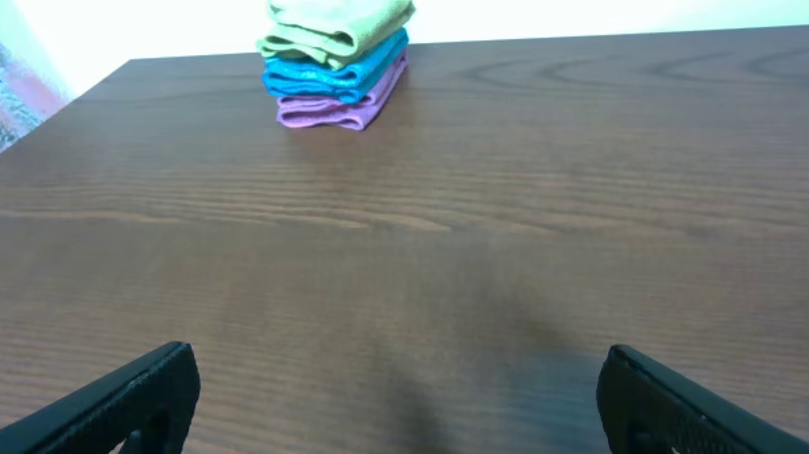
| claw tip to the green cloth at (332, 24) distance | 37.4 centimeters |
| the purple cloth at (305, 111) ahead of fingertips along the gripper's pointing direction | 37.5 centimeters |
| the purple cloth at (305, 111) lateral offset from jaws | left: 9.1 centimeters |
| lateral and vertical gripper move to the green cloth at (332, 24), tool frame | left: 5.7 centimeters, up: 5.0 centimeters |
